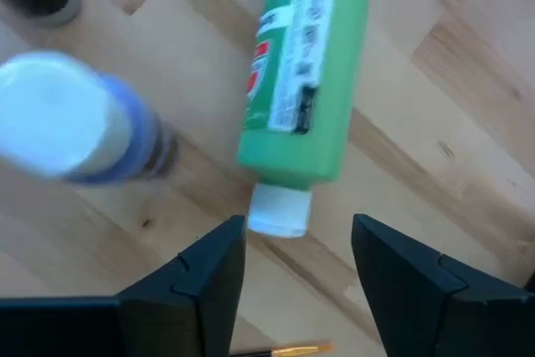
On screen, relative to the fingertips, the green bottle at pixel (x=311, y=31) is higher.
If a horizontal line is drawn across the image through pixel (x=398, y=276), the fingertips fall above it.
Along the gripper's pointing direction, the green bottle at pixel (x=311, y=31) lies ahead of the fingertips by 4.8 cm.
